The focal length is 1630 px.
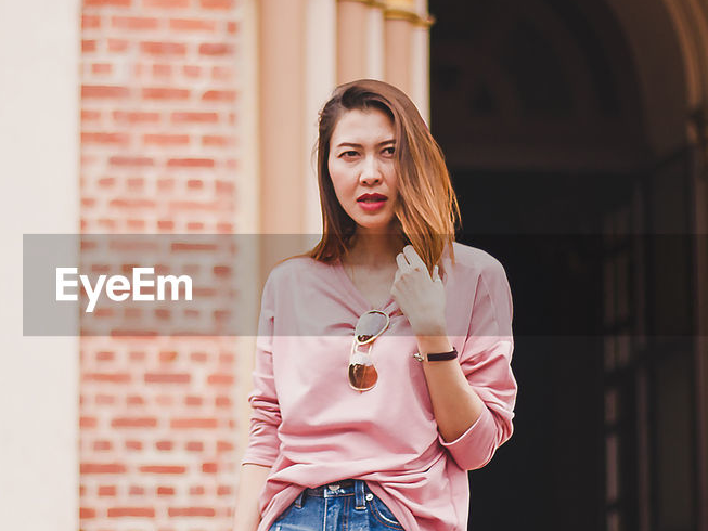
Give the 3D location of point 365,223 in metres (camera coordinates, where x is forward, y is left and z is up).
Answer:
(2.79, -0.02, 0.07)

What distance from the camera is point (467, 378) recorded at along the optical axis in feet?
9.28

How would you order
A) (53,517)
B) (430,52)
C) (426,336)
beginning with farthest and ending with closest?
(430,52), (53,517), (426,336)

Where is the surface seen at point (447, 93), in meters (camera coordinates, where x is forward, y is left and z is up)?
(9.72, -0.55, 1.02)

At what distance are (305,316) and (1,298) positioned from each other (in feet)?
10.1

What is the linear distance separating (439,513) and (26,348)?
3.26 meters

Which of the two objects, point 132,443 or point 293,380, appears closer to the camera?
point 293,380

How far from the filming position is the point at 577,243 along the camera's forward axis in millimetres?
10356

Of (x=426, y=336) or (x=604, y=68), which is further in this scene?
(x=604, y=68)

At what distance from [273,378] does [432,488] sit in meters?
0.37

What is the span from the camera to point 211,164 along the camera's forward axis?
5904 millimetres

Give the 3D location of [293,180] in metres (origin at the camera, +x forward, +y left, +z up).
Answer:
(5.98, 0.22, 0.31)

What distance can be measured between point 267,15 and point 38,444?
5.86 feet

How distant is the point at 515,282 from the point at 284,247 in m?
5.13

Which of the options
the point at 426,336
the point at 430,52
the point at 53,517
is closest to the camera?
the point at 426,336

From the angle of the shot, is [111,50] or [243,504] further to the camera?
[111,50]

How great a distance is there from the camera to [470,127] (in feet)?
31.8

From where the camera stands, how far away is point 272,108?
6.02 metres

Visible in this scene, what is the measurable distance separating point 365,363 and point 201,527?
315 cm

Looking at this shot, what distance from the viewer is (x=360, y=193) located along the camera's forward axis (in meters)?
2.78

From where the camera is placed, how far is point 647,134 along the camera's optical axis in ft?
33.0

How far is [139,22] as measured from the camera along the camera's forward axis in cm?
592

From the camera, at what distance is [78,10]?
5.84 metres
